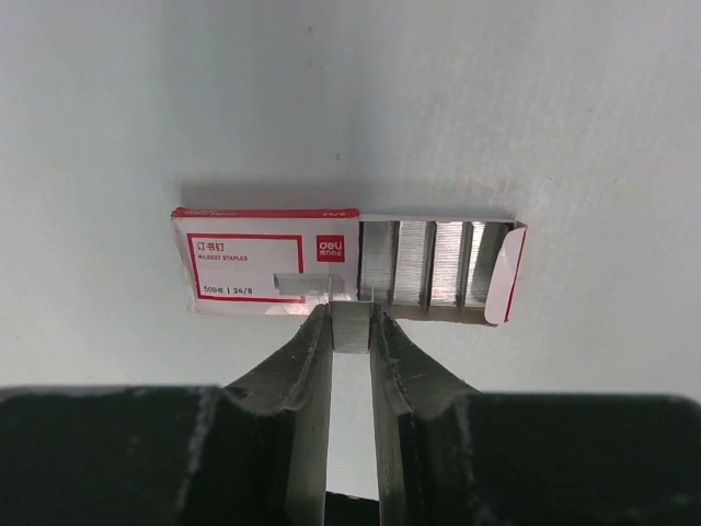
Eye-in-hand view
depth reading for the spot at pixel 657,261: 0.16 metres.
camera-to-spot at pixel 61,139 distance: 0.16 metres.
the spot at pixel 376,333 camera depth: 0.11 metres.
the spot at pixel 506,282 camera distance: 0.16 metres.
